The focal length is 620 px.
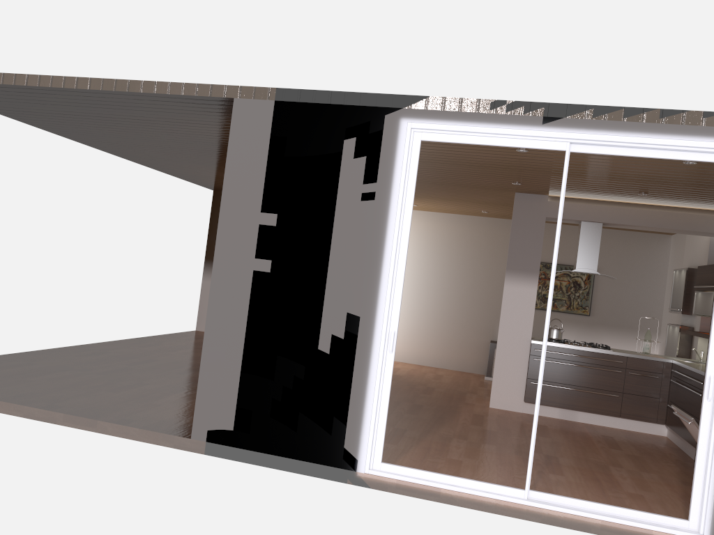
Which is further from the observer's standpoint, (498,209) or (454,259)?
(454,259)

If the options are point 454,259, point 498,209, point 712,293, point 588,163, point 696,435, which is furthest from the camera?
point 454,259

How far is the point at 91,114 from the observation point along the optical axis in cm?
618

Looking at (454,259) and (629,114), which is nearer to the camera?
(629,114)

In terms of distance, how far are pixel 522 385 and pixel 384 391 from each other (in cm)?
362

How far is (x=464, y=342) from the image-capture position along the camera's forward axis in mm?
10678

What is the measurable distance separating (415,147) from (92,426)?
11.2 feet

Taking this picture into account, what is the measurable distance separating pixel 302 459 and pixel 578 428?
387cm

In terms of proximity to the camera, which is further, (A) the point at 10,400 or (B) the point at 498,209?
(B) the point at 498,209

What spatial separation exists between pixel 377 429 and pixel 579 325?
6.73 metres

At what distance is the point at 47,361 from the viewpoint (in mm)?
7166

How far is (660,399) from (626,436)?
651 mm

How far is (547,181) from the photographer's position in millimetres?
6732

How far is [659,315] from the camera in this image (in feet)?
32.8

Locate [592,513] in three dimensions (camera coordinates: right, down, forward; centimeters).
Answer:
(159, 166, 417)

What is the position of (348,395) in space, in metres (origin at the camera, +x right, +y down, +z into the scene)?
(-0.06, 0.95, 4.57)

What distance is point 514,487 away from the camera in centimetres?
463

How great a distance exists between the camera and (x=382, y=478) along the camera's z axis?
4.49 metres

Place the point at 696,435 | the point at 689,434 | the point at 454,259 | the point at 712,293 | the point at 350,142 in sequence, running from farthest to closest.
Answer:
the point at 454,259 → the point at 712,293 → the point at 689,434 → the point at 696,435 → the point at 350,142

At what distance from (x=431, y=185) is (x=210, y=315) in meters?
4.07

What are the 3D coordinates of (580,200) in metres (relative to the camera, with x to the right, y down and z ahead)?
(2.74, -0.82, 7.57)

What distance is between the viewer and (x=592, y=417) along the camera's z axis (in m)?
7.42

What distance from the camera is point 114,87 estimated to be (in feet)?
16.8
